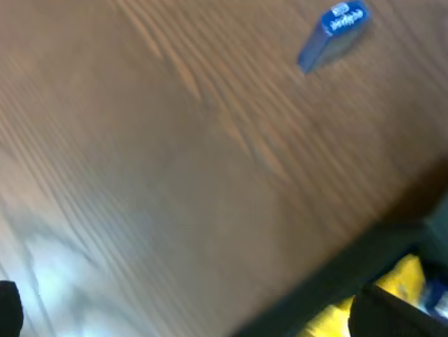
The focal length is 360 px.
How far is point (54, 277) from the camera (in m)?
0.35
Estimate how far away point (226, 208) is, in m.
0.35
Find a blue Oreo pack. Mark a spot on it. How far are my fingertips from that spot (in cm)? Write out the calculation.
Where the fingertips would meet: at (179, 303), depth ≈ 9.5 cm
Blue Oreo pack: at (341, 26), depth ≈ 29.5 cm
Ahead = object depth - fingertip depth = 29.5 - 9.5 = 20.0 cm
Right of the fingertips ≈ 13.2 cm
Down from the fingertips ≈ -15.7 cm
Distance = √(ahead² + right² + down²) = √(20.0² + 13.2² + (-15.7)²) = 28.6 cm
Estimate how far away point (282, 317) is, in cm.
29.6
